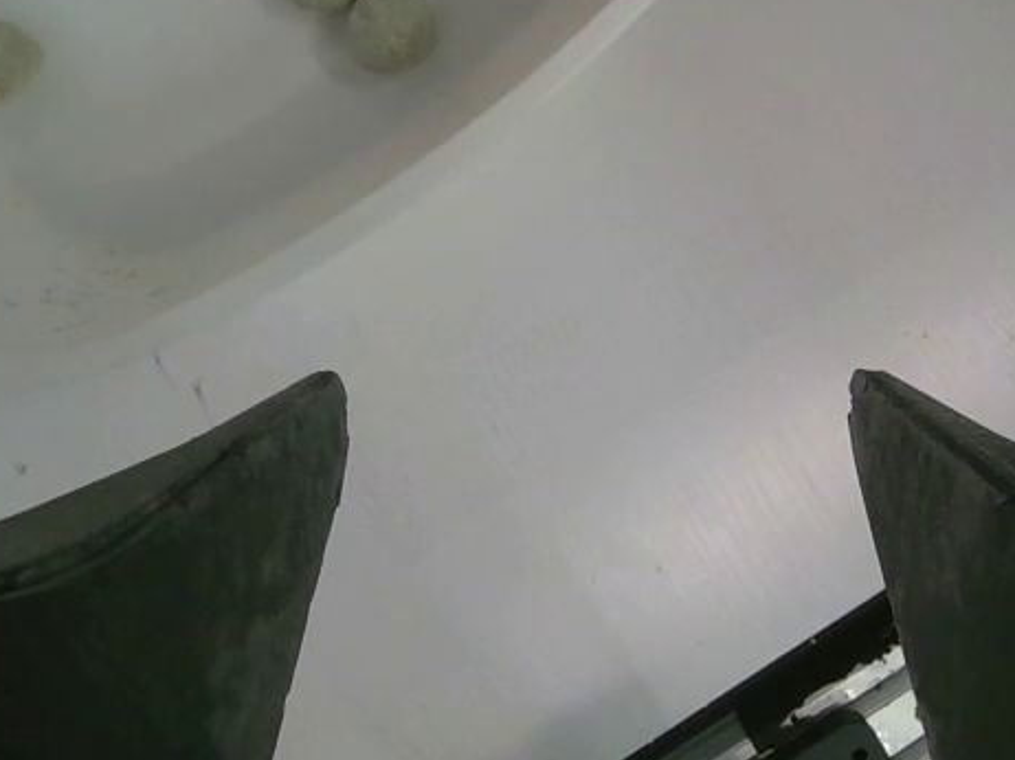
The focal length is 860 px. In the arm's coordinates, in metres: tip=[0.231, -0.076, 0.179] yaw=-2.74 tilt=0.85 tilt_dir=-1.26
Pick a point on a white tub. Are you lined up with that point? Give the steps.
White tub: pixel (198, 148)
Where the gripper would land if lowered straight down: (559, 322)
Gap right in the image ≈ -0.125 m
Gap up in the image ≈ 0.063 m
Image right, in the arm's axes = (cos(yaw), sin(yaw)) = (cos(-2.74), sin(-2.74)) = (-0.920, -0.391)
Image up, in the arm's axes = (-sin(yaw), cos(yaw)) = (0.391, -0.920)
Move = gap right * image right + gap up * image up = -0.125 * (-0.920, -0.391) + 0.063 * (0.391, -0.920) = (0.140, -0.009) m
New position = tip + move = (0.231, -0.076) + (0.140, -0.009) = (0.371, -0.085) m
Length of the move = sqrt(0.140^2 + (-0.009)^2) = 0.140 m
Lined up (within 0.02 m)? 0.140 >= 0.02, so no
